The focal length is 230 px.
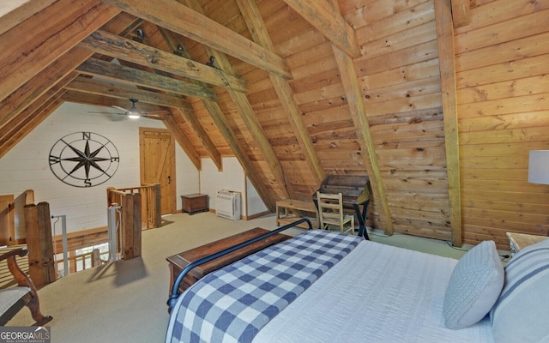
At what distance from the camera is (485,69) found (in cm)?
207

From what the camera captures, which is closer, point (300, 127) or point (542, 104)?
point (542, 104)

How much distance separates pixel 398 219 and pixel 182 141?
5.10 metres

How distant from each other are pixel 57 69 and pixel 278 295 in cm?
273

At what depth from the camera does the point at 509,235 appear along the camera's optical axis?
212 centimetres

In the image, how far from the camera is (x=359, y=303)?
1.22 m

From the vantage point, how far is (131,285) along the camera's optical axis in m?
2.55

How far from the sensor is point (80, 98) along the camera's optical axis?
430cm

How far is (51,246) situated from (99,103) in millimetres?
3070

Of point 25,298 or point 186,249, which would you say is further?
point 186,249

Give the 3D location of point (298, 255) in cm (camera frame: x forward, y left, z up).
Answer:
(179, -18, -64)

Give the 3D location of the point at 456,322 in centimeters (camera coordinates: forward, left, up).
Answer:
(101, -79, -65)

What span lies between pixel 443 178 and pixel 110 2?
146 inches

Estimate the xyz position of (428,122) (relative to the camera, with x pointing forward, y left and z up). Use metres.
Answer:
(2.58, -1.70, 0.55)

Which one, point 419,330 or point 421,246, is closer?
point 419,330

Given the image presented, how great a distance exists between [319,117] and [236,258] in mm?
2168

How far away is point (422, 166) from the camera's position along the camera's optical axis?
2.96 meters

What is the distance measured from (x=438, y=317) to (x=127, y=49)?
3.27 meters

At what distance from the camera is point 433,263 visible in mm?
1654

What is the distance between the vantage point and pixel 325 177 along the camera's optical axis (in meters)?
4.03

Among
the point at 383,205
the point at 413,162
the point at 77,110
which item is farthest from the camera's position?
the point at 77,110

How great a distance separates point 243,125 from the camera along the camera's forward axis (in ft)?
13.9

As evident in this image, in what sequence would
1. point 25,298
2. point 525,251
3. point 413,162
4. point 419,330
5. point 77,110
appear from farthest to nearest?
point 77,110 > point 413,162 > point 25,298 > point 525,251 > point 419,330
